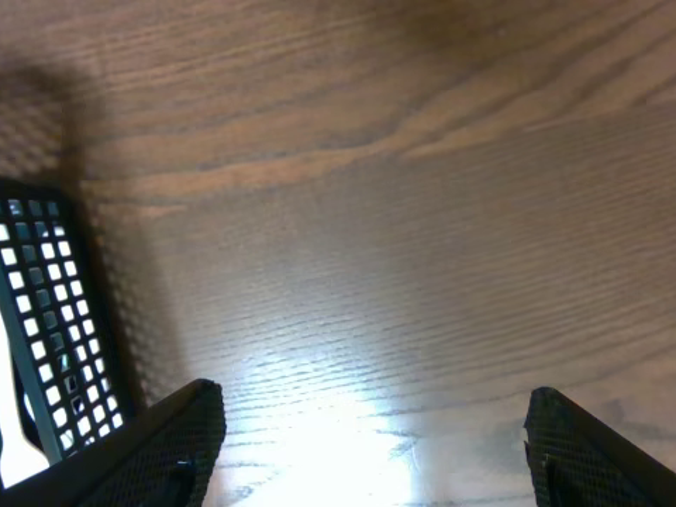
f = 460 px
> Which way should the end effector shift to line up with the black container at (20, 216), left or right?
Easy: left.
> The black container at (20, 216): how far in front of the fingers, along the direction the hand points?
14.8 centimeters along the approach axis.
